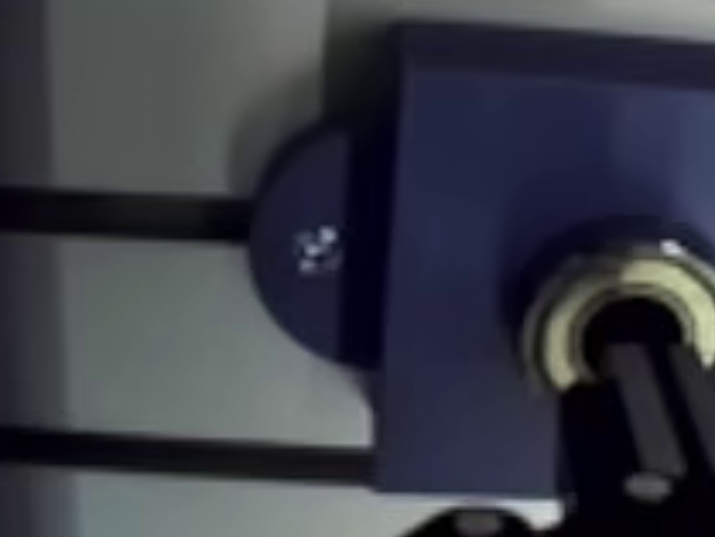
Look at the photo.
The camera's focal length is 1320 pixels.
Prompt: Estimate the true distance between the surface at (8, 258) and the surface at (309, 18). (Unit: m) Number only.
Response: 0.069

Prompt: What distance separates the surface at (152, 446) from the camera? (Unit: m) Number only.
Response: 0.250

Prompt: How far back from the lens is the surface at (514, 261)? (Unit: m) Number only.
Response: 0.198

